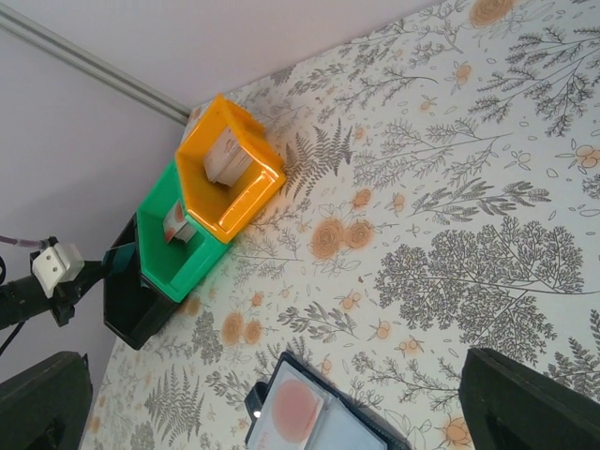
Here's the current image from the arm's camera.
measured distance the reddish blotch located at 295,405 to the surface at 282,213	22.3 cm
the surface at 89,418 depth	70.5 cm
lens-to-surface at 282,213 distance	49.9 cm
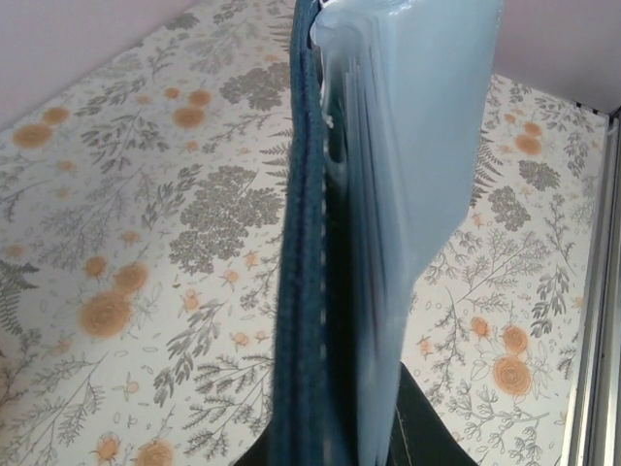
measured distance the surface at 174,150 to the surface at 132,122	7.4 cm
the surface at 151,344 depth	40.2 cm
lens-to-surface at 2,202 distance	47.6 cm
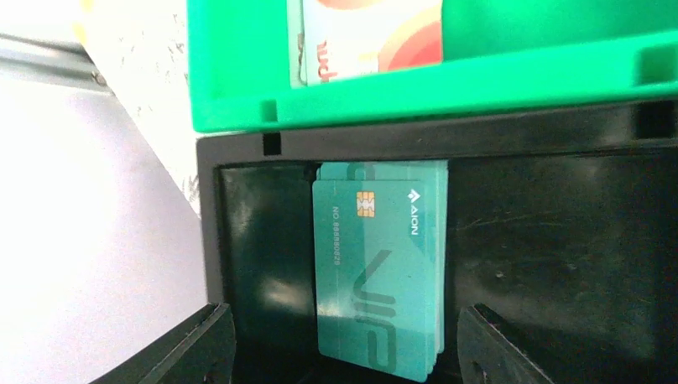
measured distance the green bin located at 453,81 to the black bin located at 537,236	9.1 cm
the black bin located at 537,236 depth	14.2 cm
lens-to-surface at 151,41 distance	25.3 cm
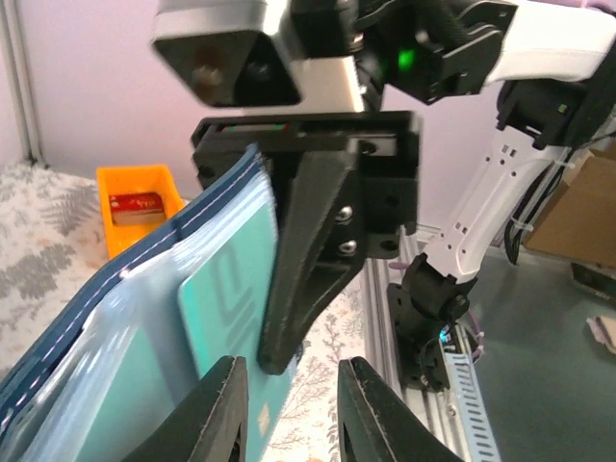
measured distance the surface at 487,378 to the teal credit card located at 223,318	61.4 cm
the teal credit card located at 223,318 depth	11.4 cm
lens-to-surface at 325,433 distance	50.1 cm
